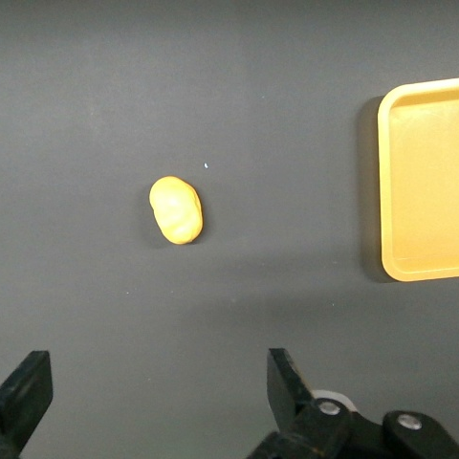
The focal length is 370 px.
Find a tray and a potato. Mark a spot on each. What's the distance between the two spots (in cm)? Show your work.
Tray: at (434, 183), depth: about 51.1 cm
Potato: at (176, 211), depth: about 48.0 cm
Offset in the image plane: about 36.1 cm
Depth offset = 51.1 - 48.0 = 3.1 cm
Distance = sqrt(offset in the image plane^2 + depth offset^2) = sqrt(36.1^2 + 3.1^2) = 36.2 cm
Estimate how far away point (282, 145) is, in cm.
51.4
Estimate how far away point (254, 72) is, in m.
0.50
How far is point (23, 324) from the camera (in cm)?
56.7
